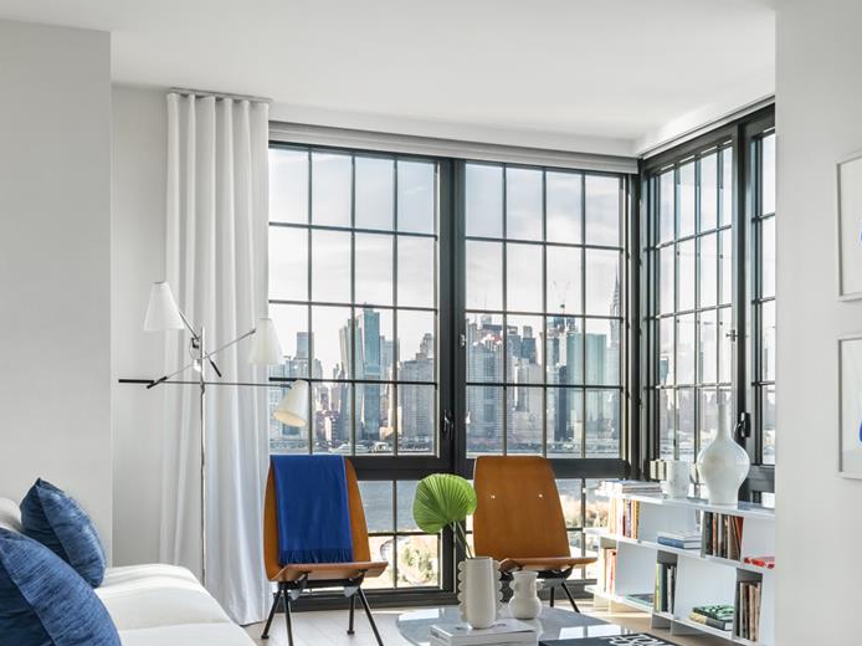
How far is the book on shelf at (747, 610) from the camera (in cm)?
545.7
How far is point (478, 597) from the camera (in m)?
4.137
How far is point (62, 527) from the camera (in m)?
4.094
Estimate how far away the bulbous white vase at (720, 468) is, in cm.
573.0
